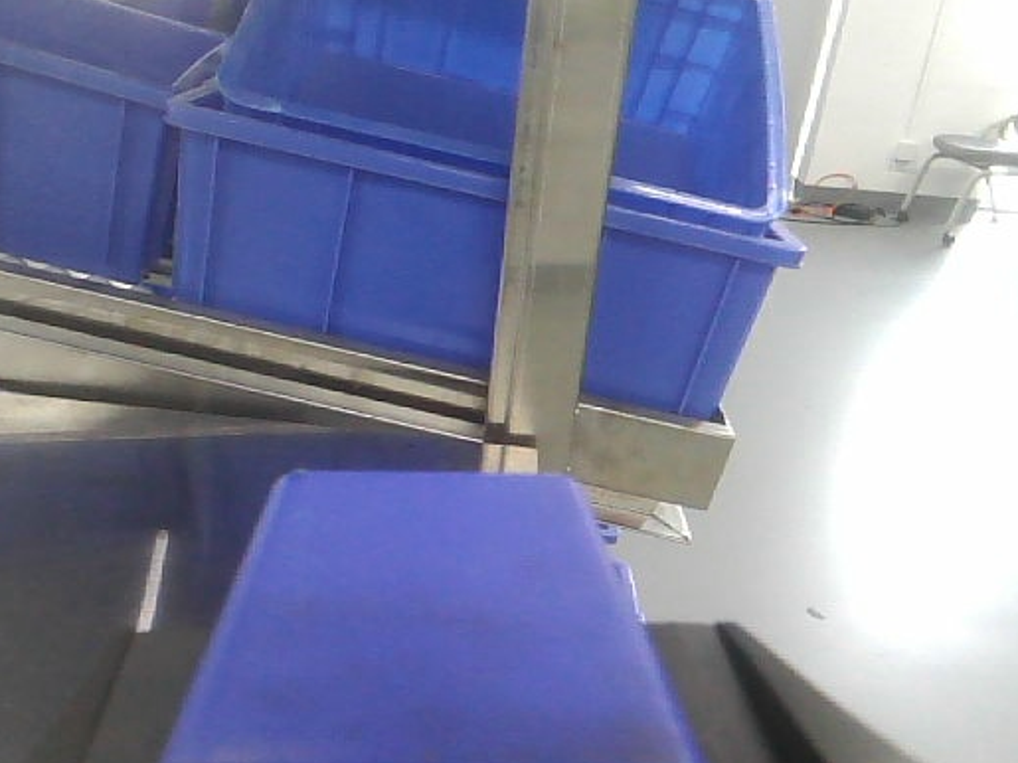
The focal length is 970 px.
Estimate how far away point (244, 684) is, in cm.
7.9
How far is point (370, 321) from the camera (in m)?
0.765
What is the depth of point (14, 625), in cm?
48.2
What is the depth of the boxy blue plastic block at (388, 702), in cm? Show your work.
Physical size ≈ 3.8 cm
Opposite edges: (186, 702), (675, 702)
Apparent size = 675 − 186 = 489 px
Depth = focal length × physical size ÷ apparent size = 970 × 3.8 ÷ 489 = 7.5 cm
